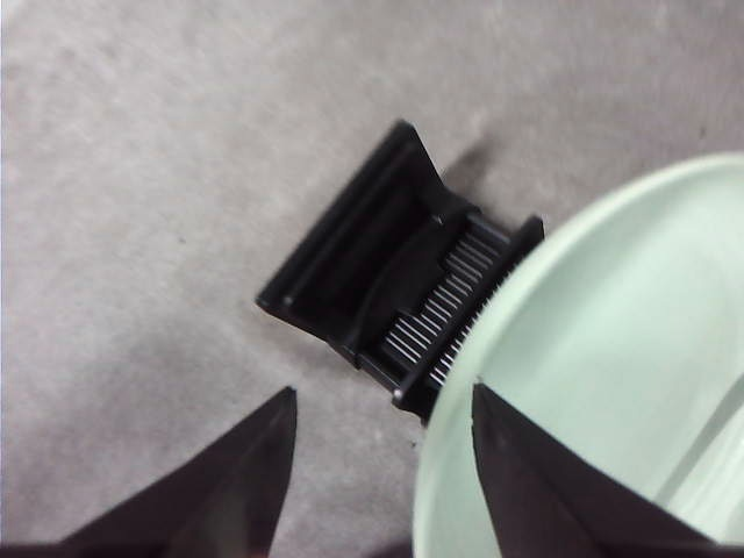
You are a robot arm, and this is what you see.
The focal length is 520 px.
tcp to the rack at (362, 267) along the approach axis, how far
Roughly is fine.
15 cm in the pointing direction.
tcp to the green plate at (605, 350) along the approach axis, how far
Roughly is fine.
4 cm in the pointing direction.
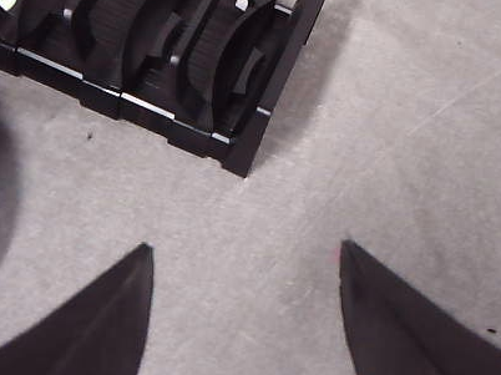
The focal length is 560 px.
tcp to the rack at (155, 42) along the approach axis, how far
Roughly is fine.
24 cm in the pointing direction.
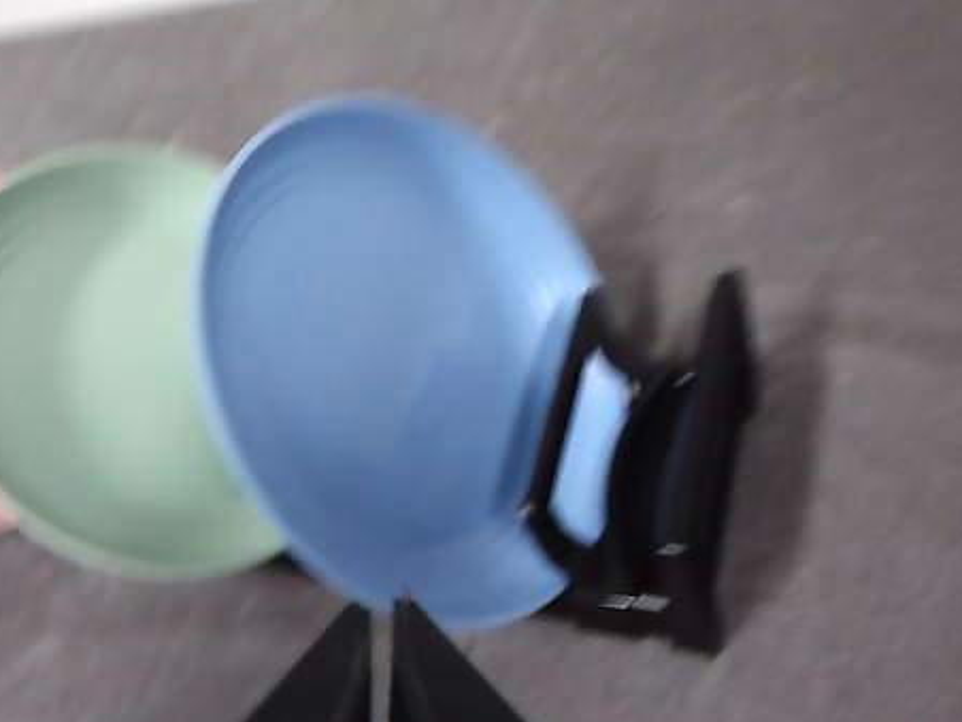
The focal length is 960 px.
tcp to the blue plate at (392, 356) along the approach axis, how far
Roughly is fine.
25 cm in the pointing direction.
